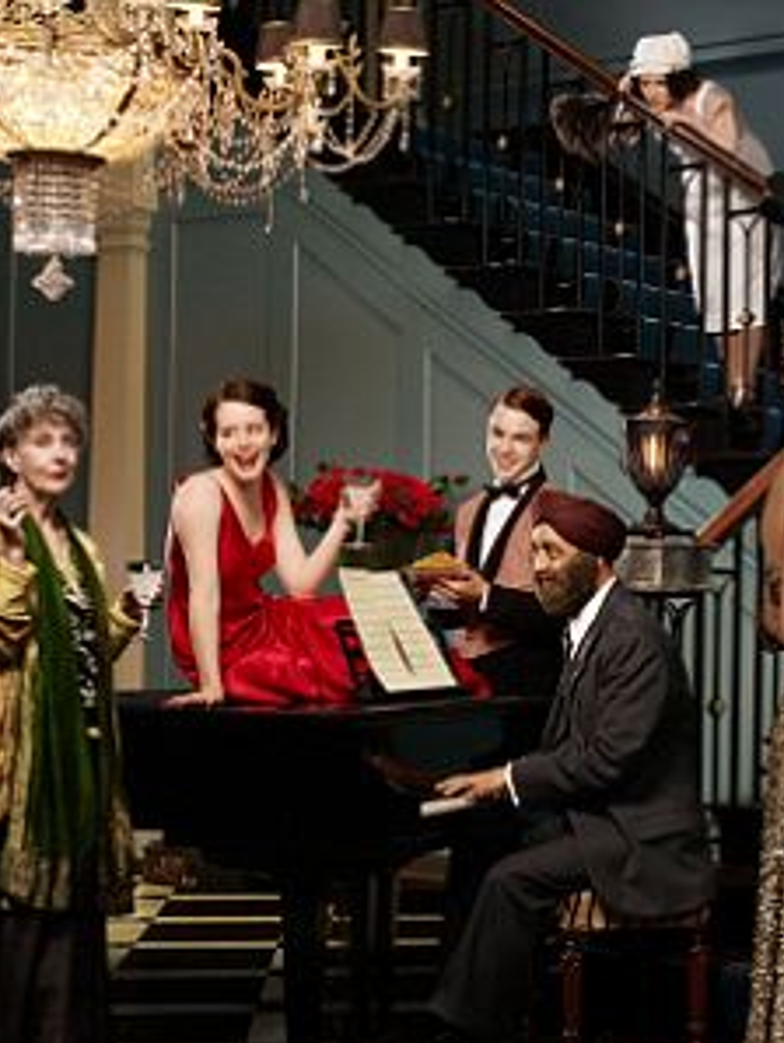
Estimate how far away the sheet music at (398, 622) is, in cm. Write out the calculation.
Edge pixels: (360, 569), (422, 691)
True size: about 30.0 cm
Apparent size = sqrt((422 - 360)^2 + (691 - 569)^2) = 137 px
Focal length: about 2400 px
Depth = focal length * true size / apparent size = 2400 * 30.0 / 137 = 525.5 cm
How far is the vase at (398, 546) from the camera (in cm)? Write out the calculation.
Edge pixels: (346, 545), (442, 548)
True size: about 26.9 cm
Apparent size = sqrt((442 - 346)^2 + (548 - 545)^2) = 96 px
Depth = focal length * true size / apparent size = 2400 * 26.9 / 96 = 672.5 cm
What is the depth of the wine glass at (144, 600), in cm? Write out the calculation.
Edge pixels: (147, 561), (145, 639)
True size: about 19.3 cm
Apparent size = sqrt((147 - 145)^2 + (639 - 561)^2) = 78 px
Depth = focal length * true size / apparent size = 2400 * 19.3 / 78 = 593.8 cm
